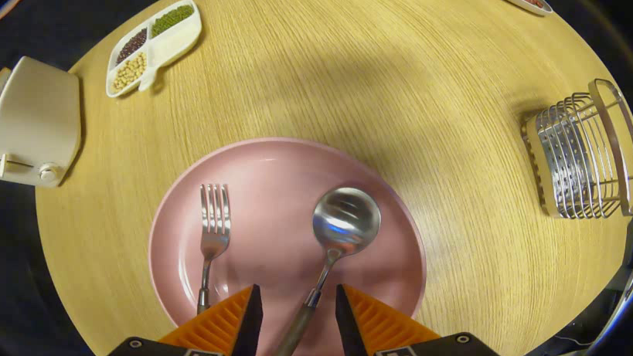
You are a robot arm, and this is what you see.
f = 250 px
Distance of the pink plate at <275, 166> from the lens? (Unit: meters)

Around 0.187 m.

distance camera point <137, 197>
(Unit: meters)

Point <137, 197> sits about 0.217 m away.

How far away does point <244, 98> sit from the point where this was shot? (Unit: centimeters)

Roughly 21.4 cm from the viewpoint.

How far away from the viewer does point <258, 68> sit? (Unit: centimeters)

The depth is 21.6 cm.

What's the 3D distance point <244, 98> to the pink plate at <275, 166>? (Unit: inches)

I'd say 3.4 in.

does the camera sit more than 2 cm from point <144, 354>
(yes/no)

Yes.

